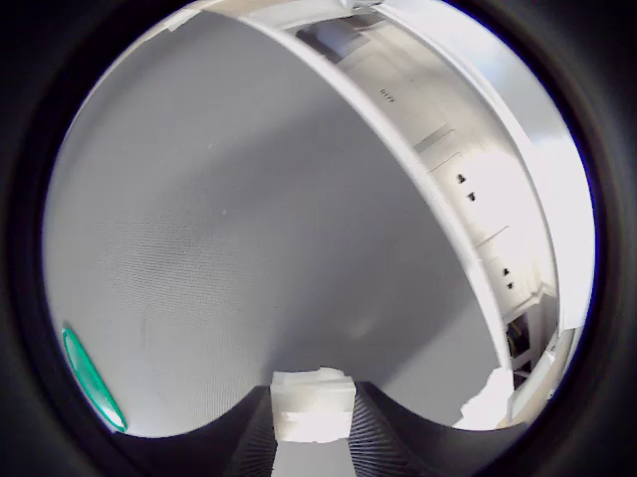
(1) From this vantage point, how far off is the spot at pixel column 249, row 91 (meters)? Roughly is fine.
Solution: Around 0.08 m.
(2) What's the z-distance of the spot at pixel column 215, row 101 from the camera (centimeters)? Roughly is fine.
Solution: Around 8 cm.
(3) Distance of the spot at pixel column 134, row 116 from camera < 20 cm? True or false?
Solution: True.
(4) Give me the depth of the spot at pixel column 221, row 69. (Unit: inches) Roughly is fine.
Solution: Around 3 in.
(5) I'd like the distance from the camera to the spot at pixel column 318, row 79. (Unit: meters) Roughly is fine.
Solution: Around 0.08 m.
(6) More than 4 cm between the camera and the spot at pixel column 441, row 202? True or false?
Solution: True.
